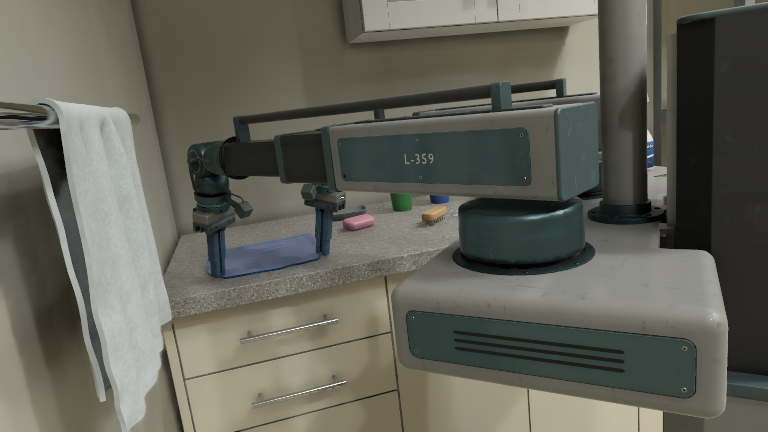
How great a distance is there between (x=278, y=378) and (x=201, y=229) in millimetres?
363

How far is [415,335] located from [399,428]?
32.20 inches

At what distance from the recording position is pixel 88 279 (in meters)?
0.425

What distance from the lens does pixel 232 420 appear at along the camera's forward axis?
3.610 ft

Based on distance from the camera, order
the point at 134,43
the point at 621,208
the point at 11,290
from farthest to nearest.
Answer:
1. the point at 134,43
2. the point at 621,208
3. the point at 11,290

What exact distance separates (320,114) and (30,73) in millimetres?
343

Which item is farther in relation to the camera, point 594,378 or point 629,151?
point 629,151

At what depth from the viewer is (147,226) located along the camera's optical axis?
2.169 feet

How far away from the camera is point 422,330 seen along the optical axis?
0.492m

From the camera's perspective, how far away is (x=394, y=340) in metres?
1.176

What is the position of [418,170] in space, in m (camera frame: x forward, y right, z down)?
(0.582, 0.039, -0.051)

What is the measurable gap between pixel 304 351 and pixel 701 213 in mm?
830

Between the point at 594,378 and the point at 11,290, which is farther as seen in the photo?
the point at 11,290

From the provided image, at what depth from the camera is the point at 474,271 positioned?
1.708ft

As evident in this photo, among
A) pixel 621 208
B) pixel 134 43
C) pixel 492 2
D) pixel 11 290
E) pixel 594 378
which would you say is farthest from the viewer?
pixel 492 2

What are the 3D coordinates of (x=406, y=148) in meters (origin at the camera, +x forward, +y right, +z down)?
(0.586, 0.025, -0.076)

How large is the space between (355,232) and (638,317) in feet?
3.243

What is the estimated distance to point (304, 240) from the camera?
1.308 metres

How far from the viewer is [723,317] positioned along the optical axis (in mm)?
378

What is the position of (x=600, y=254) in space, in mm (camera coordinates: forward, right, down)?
(528, 220, 39)

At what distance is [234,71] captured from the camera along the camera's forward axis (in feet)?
5.009

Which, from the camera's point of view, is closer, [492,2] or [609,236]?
[609,236]

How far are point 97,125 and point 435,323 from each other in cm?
37.9
